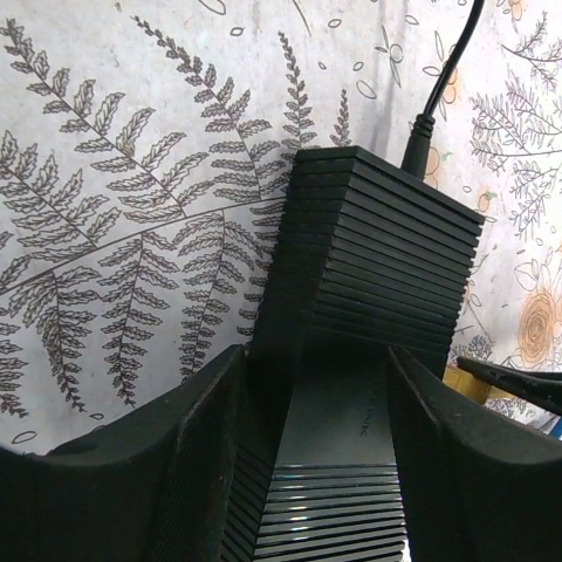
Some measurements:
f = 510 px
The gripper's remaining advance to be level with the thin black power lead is 6.4 cm.
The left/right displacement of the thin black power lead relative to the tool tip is 3.4 cm to the right.
